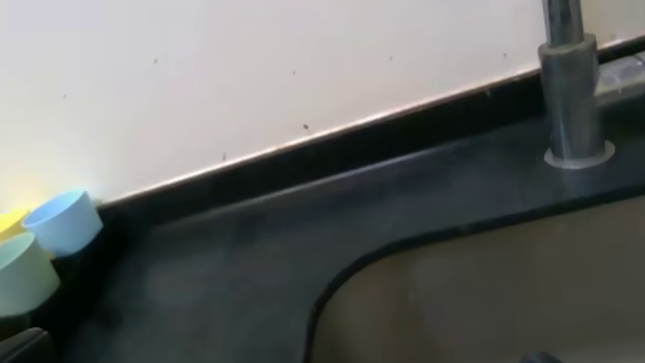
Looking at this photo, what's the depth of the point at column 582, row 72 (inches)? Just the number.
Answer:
13.7
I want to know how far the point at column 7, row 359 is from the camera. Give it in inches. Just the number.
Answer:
3.0
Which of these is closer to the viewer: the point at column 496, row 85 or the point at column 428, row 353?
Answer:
point at column 428, row 353
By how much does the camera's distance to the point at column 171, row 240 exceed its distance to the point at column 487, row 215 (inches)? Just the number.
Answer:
5.9
